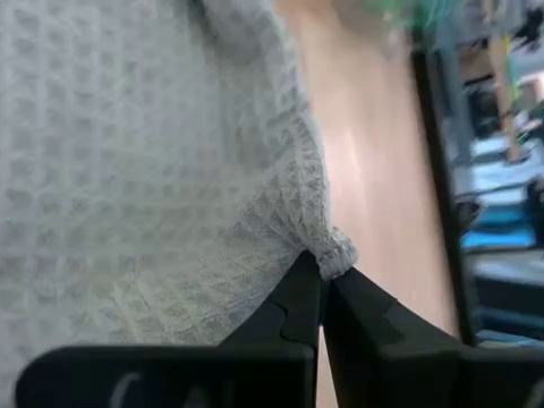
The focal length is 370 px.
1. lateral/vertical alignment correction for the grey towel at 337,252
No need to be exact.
0 cm to the right, 1 cm up
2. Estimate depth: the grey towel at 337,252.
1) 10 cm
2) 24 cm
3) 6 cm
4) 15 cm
1) 10 cm
